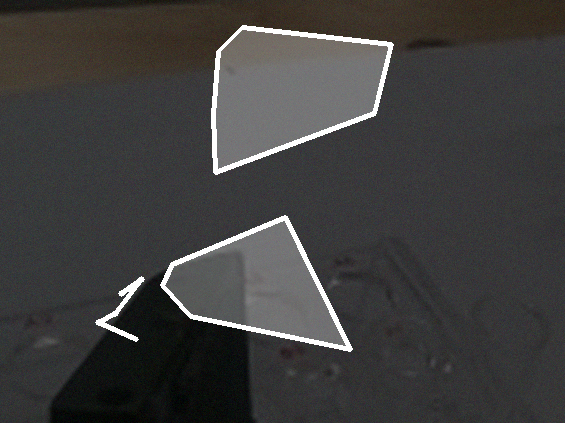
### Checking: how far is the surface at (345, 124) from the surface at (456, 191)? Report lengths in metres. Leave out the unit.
0.062

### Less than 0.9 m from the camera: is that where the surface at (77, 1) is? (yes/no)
No.

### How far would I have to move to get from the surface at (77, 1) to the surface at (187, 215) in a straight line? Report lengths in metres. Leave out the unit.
1.662

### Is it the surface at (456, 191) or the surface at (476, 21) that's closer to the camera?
surface at (456, 191)

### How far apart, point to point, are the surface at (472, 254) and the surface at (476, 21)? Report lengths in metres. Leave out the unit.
0.263

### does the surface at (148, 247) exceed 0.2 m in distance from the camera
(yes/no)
Yes.

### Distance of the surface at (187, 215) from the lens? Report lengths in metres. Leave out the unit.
0.332

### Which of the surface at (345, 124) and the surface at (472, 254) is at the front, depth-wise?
surface at (472, 254)

